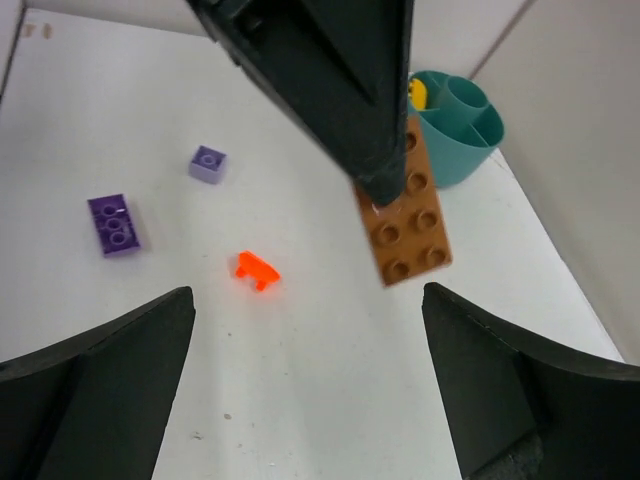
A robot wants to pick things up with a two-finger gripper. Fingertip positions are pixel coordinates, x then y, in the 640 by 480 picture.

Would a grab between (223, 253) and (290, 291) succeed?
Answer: Yes

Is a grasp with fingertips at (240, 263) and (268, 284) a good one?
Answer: No

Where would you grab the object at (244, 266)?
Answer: [[225, 249], [285, 297]]

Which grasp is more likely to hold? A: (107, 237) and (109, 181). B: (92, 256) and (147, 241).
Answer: B

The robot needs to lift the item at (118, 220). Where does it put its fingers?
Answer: [[84, 240], [144, 226]]

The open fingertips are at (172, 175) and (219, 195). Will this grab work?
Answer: No

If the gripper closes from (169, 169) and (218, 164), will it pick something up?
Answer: No

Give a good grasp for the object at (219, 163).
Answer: [[184, 160], [231, 178]]

